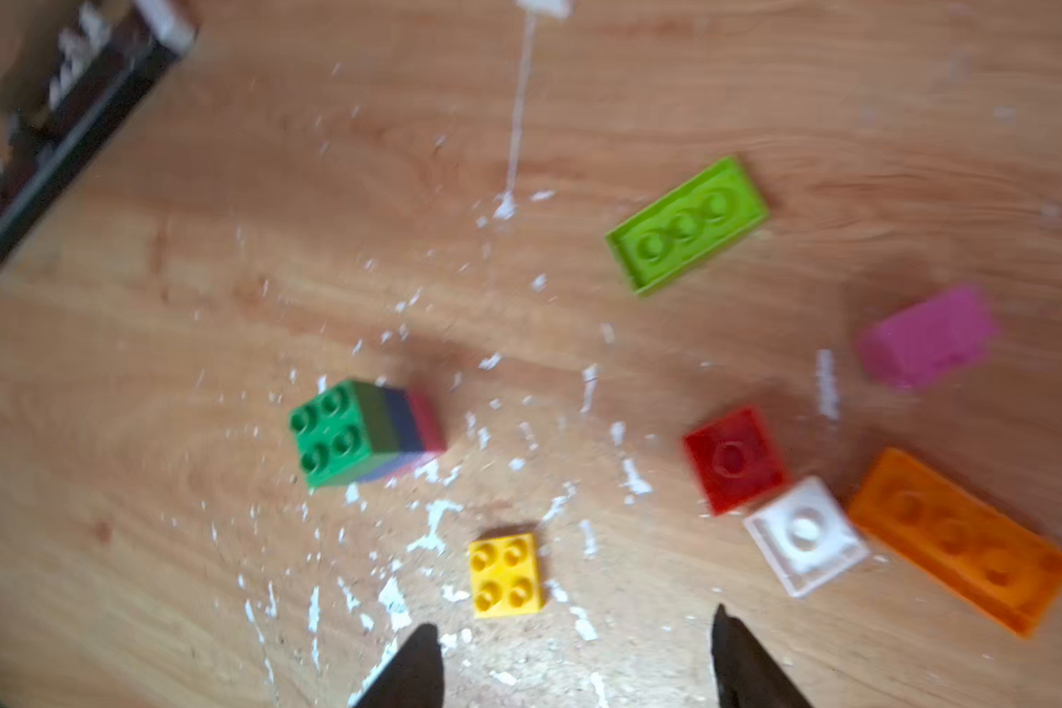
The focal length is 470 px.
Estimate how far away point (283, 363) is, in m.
0.270
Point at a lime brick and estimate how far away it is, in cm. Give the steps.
Pixel: (688, 220)
Edges: (667, 194), (707, 256)
Apparent span = sqrt((707 - 667)^2 + (256 - 194)^2) = 74 px
Real span: about 3.4 cm
Distance from the camera = focal length * real span / apparent span = 470 * 3.4 / 74 = 21.6 cm
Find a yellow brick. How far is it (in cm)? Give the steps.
Pixel: (506, 575)
Edges: (470, 580), (540, 571)
Apparent span = sqrt((540 - 470)^2 + (580 - 571)^2) = 71 px
Real span: about 3.4 cm
Distance from the camera = focal length * real span / apparent span = 470 * 3.4 / 71 = 22.5 cm
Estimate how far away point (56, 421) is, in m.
0.308
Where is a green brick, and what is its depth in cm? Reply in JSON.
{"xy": [332, 433], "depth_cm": 18.8}
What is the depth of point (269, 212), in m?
0.287
